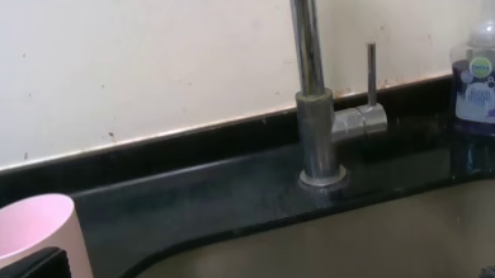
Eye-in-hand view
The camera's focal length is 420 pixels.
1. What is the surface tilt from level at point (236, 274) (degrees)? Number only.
84
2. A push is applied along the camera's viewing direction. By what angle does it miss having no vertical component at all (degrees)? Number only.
26
